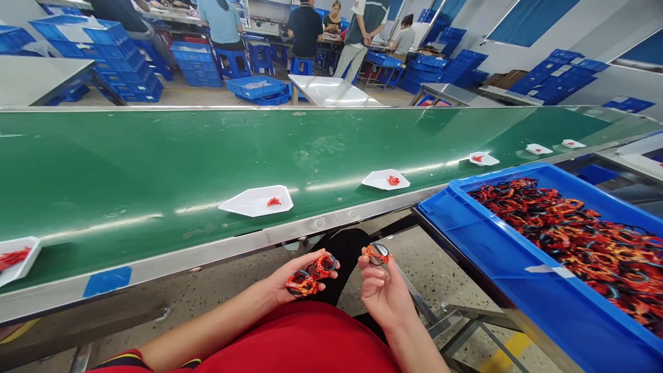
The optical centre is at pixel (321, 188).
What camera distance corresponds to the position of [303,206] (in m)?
0.364

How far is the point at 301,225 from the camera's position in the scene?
32.3 centimetres

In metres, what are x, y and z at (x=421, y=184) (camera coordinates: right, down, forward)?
(0.293, -0.014, 0.473)

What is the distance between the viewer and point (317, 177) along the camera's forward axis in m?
0.422

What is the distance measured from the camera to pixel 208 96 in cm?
191.0

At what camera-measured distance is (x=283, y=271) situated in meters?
0.271

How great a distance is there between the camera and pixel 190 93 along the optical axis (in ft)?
6.322

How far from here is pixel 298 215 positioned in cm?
35.2

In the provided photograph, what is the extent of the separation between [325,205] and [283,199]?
0.096m

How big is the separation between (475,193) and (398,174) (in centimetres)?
19.6

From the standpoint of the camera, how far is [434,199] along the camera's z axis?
37.9 centimetres

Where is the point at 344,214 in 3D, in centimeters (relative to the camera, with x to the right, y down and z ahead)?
(5.1, 7.6, 35.1)

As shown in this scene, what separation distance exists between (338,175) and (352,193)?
8.1 centimetres

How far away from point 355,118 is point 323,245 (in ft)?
2.328

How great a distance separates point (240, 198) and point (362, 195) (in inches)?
11.00

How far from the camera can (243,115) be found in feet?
1.914

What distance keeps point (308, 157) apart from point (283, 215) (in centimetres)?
24.0

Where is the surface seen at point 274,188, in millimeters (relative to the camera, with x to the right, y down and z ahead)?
(-102, 2, 350)
